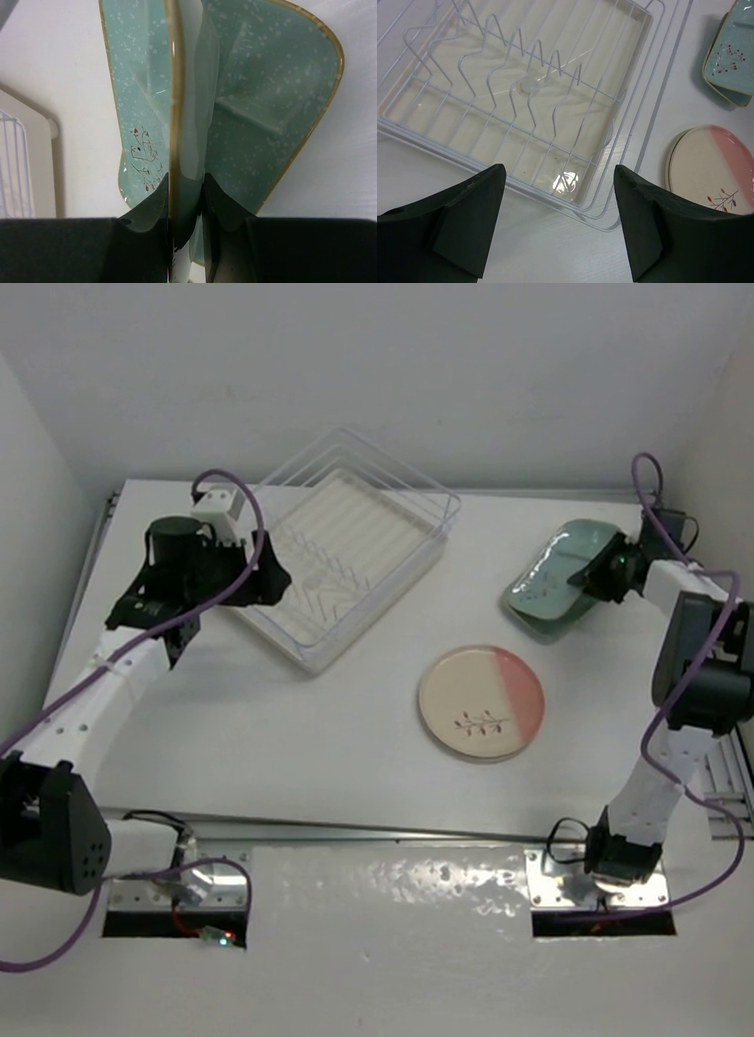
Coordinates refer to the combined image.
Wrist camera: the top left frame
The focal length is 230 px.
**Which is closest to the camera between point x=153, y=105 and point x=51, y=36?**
point x=153, y=105

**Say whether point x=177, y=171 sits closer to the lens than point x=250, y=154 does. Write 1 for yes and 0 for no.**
1

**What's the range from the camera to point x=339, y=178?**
about 15.6 centimetres

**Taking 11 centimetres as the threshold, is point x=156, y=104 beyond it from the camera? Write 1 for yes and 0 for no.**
1

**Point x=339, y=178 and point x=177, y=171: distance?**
about 12.5 centimetres

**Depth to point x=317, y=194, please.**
about 16.6 centimetres

